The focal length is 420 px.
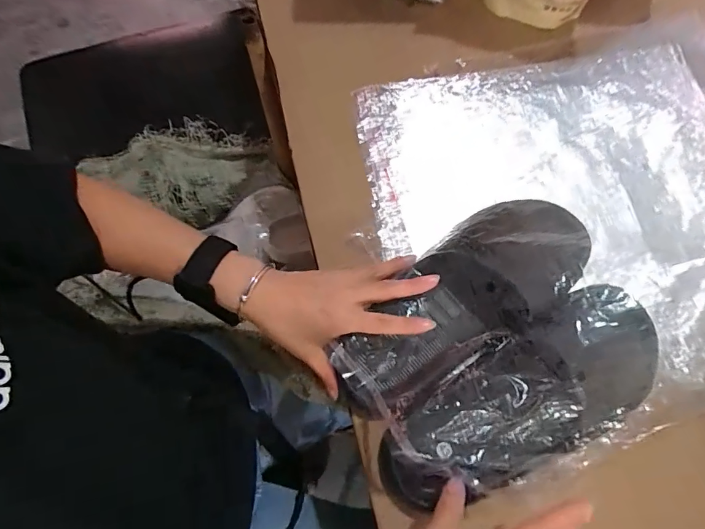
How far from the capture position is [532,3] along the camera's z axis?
0.504 m

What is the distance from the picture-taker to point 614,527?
35.8 centimetres

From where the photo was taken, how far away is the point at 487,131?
1.532 ft

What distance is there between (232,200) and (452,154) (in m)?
0.410

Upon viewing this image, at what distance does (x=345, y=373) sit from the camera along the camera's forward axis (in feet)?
1.194

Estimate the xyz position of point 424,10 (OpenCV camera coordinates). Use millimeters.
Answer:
(91, -321, 536)

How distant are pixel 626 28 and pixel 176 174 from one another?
68.1 cm

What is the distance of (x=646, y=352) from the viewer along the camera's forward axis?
29.9 centimetres

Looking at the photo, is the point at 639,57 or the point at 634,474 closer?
the point at 634,474

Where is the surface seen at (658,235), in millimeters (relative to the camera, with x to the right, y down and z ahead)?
(310, -29, 428)

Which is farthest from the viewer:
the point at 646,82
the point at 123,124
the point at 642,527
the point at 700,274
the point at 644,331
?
the point at 123,124

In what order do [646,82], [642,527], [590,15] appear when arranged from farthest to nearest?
[590,15]
[646,82]
[642,527]

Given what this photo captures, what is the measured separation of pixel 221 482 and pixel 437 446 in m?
0.268

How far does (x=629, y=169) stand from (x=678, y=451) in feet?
0.908

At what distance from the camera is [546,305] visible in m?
0.326

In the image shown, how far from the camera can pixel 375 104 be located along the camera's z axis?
1.582 feet

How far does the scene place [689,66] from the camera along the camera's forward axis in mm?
498

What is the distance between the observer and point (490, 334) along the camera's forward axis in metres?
0.343

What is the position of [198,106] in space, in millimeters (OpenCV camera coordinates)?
(-286, -295, 789)

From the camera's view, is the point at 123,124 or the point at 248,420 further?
the point at 123,124

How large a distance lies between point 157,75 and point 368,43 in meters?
0.479

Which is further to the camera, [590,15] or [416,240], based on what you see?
[590,15]

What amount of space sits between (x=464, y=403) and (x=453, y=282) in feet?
0.359
